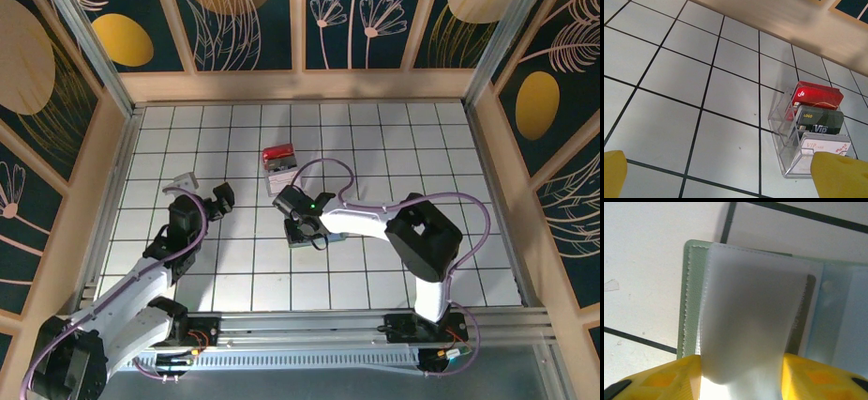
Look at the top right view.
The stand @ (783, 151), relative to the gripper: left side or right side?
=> Right, as far as I can tell.
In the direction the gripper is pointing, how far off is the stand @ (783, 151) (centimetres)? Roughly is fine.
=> 14 cm.
